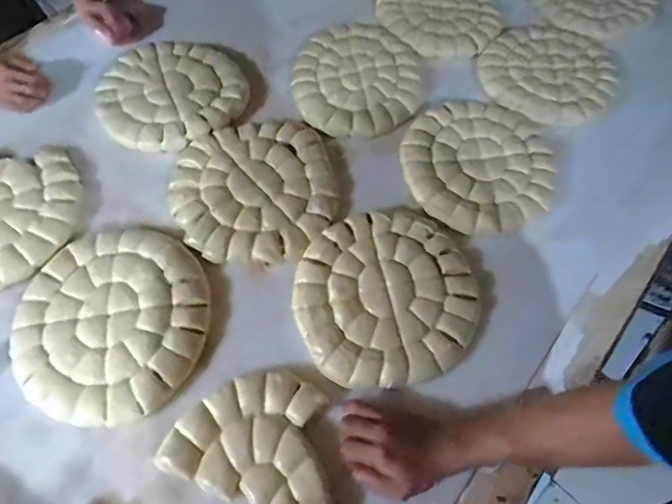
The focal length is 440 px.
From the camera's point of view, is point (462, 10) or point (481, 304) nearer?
point (481, 304)

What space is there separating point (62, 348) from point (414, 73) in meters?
0.75

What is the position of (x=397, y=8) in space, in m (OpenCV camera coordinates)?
(0.132, -0.522, 0.947)

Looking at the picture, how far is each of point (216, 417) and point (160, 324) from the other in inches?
5.79

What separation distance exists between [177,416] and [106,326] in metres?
0.15

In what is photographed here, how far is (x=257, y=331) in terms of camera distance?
2.070ft

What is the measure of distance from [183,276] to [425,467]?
0.40m

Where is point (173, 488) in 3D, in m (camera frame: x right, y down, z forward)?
(-0.195, 0.284, 0.528)

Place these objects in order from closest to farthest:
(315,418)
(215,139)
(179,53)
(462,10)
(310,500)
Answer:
(310,500) < (315,418) < (215,139) < (179,53) < (462,10)

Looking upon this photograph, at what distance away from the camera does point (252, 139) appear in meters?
0.76

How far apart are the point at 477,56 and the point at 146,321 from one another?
0.81 metres

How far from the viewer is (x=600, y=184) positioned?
113.4 cm

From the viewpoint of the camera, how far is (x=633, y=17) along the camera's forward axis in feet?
3.13

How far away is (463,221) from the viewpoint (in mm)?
696

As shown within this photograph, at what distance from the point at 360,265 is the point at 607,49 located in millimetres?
752

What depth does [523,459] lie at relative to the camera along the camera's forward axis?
487 mm

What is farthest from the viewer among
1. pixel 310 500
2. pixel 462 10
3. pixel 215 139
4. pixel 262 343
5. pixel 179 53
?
pixel 462 10

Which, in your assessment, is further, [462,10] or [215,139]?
[462,10]

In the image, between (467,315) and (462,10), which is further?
(462,10)

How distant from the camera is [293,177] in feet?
2.36

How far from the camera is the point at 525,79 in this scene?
2.807 feet

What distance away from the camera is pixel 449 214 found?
69.8cm

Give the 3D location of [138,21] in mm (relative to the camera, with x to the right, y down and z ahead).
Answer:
(-396, -463, 884)
